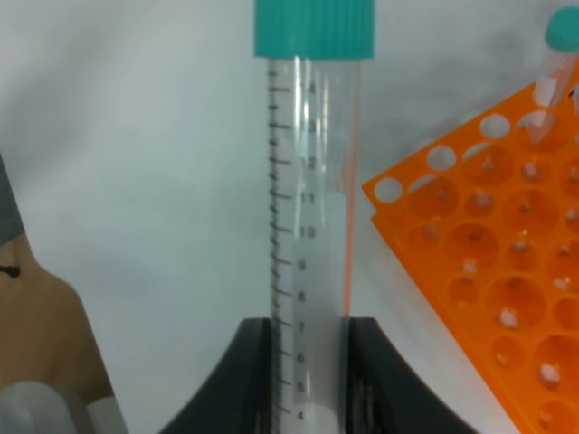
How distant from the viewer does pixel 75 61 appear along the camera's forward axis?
0.46 m

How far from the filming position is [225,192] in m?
0.39

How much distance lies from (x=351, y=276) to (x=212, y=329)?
97 millimetres

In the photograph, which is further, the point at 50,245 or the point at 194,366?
the point at 50,245

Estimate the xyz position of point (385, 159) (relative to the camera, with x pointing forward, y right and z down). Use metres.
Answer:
(0.351, 0.060, -0.037)

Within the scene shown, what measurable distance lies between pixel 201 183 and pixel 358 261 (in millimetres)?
129

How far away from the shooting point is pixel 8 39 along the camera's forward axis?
0.49 metres

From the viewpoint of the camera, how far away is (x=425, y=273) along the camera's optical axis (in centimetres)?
29.9

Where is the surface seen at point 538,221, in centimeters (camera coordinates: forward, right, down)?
(29.3, 13.0, 0.2)

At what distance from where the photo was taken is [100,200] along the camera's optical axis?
1.358 ft

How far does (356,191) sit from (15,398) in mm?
430

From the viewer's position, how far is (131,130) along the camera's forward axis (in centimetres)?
42.5

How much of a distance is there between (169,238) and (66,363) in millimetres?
720

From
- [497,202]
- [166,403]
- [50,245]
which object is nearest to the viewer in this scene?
[497,202]

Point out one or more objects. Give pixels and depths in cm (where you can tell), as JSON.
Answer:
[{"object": "tube", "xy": [312, 208]}, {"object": "rack", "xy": [506, 289], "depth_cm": 28.8}]

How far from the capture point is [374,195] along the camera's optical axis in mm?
316

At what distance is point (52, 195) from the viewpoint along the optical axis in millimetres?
427

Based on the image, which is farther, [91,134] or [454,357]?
[91,134]
